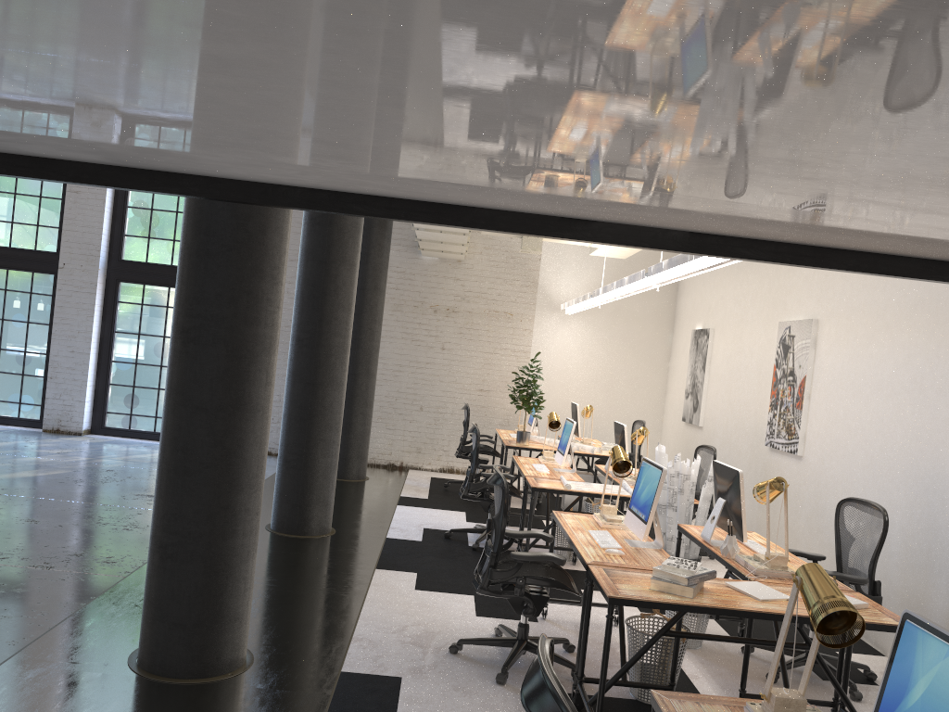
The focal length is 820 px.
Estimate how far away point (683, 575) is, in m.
3.821
